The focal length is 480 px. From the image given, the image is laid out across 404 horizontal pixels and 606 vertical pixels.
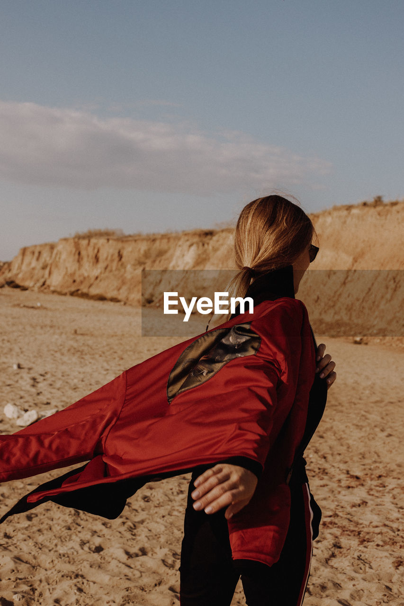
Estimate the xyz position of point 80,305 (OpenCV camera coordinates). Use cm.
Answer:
(-785, 14, 3081)

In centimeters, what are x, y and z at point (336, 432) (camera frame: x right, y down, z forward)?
(196, 189, 697)

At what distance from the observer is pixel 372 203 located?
2361 centimetres

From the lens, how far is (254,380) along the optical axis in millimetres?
1318

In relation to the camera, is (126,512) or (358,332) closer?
(126,512)

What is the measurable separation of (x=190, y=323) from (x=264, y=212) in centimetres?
2113

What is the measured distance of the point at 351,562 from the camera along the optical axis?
12.0 feet

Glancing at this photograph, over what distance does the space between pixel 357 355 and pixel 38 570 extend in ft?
42.1

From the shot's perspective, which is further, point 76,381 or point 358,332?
point 358,332

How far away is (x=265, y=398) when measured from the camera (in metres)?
1.29

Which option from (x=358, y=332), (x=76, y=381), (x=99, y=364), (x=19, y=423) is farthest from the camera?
(x=358, y=332)

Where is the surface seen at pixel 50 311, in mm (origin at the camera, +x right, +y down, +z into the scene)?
(-7749, 448, 24422)

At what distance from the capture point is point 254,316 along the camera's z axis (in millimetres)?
1452

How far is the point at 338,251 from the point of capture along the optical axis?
929 inches

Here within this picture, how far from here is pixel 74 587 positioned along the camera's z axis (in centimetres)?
310

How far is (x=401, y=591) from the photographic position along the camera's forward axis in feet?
10.7

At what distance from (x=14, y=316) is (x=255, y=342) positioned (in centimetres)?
2115

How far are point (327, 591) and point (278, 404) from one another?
2.61 metres

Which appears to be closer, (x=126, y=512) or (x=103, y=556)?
(x=103, y=556)

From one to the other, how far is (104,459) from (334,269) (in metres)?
22.7

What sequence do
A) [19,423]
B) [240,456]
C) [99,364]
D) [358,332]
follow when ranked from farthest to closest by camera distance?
[358,332] → [99,364] → [19,423] → [240,456]

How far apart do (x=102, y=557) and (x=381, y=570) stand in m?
2.06

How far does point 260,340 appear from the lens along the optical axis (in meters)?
1.38
